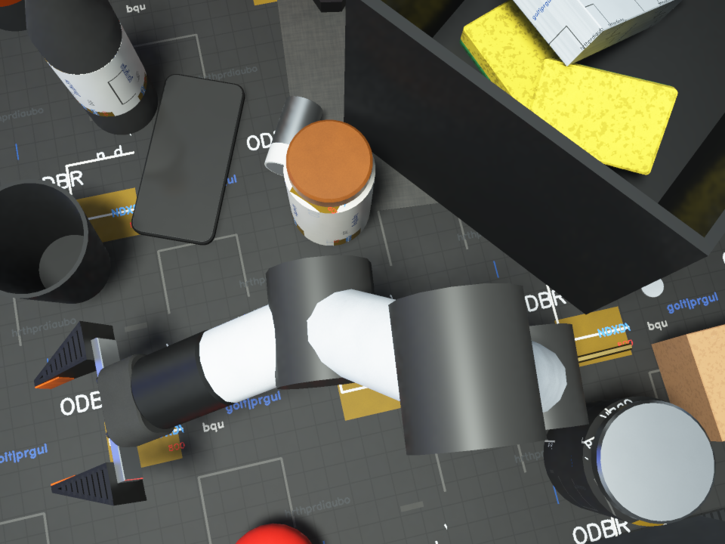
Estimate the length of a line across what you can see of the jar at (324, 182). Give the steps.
Real span ≈ 6.3 cm
Edges: (285, 182), (373, 182)
Span in pixels = 373 - 285 = 88 px
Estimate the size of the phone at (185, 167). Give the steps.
Real span ≈ 14.6 cm
Edges: (170, 239), (205, 78)
Span in pixels = sqrt((205 - 170)^2 + (239 - 78)^2) = 165 px
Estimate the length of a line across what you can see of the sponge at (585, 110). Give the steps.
Real span ≈ 10.4 cm
Edges: (532, 96), (663, 131)
Span in pixels = sqrt((663 - 532)^2 + (131 - 96)^2) = 136 px
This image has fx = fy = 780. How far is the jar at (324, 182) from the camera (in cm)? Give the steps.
Distance = focal length * real span / span in pixels = 780 * 6.3 / 88 = 55.8 cm
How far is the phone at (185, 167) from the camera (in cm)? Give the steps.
Distance = focal length * real span / span in pixels = 780 * 14.6 / 165 = 69.0 cm
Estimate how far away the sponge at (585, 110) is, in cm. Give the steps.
Distance = focal length * real span / span in pixels = 780 * 10.4 / 136 = 59.6 cm
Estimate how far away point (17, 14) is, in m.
0.664
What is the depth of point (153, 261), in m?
0.649
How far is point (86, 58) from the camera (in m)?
0.540
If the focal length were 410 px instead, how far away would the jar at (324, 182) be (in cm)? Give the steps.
Distance = focal length * real span / span in pixels = 410 * 6.3 / 88 = 29.4 cm
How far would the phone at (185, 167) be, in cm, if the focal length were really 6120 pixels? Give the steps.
Distance = focal length * real span / span in pixels = 6120 * 14.6 / 165 = 541.5 cm
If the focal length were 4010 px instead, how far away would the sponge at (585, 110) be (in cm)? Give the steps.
Distance = focal length * real span / span in pixels = 4010 * 10.4 / 136 = 306.6 cm
